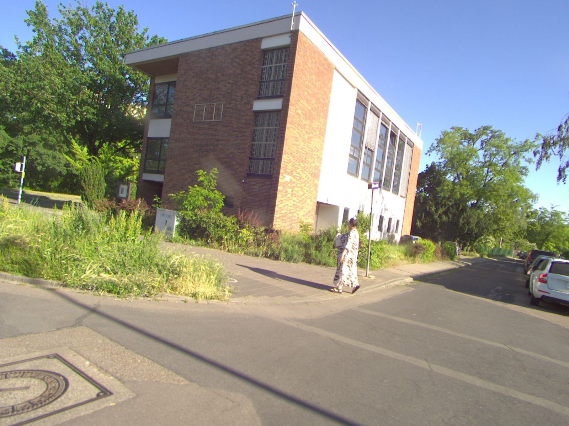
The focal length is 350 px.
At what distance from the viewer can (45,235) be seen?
6.36m

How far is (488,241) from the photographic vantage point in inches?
1959

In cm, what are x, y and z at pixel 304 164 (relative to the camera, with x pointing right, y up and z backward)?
(100, 230, -1727)

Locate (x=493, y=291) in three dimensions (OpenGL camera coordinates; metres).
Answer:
(7.45, -2.69, -12.12)

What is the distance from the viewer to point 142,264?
6.13 m

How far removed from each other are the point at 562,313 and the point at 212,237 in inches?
426

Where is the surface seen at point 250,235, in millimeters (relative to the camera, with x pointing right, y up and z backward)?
(-1146, -746, -12149)

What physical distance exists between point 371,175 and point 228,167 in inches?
453

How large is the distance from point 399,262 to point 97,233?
12.2 metres

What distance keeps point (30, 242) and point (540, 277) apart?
479 inches

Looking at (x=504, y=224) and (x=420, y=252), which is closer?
(x=420, y=252)

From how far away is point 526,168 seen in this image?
49.7 meters

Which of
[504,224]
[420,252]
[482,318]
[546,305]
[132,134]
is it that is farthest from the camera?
[504,224]

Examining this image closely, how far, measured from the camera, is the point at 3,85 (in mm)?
22035

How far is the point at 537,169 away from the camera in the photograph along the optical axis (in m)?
22.7

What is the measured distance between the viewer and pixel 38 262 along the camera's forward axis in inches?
230

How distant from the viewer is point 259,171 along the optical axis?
1680cm

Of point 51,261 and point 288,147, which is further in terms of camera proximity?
point 288,147

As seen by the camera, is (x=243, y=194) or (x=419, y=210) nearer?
(x=243, y=194)

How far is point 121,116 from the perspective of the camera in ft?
82.2

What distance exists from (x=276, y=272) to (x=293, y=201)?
758 centimetres

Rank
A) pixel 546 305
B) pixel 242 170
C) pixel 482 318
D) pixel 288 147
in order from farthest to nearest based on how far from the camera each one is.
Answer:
1. pixel 242 170
2. pixel 288 147
3. pixel 546 305
4. pixel 482 318

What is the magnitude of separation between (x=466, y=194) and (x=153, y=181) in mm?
35995
